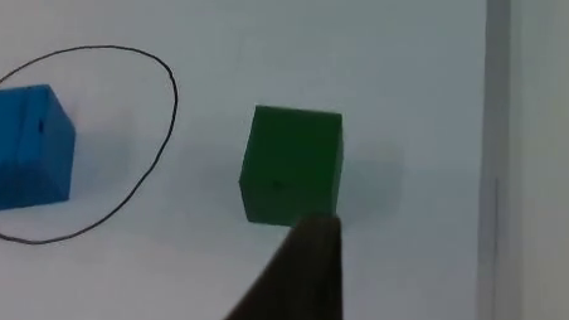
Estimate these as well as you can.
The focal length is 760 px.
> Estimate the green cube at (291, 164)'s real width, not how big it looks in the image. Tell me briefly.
Close to 52 millimetres.
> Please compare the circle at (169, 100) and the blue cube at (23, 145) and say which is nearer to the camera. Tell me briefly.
That's the blue cube.
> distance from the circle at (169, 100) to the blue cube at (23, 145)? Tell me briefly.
It comes to 100 millimetres.
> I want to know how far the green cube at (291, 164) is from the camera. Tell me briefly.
Its depth is about 409 millimetres.
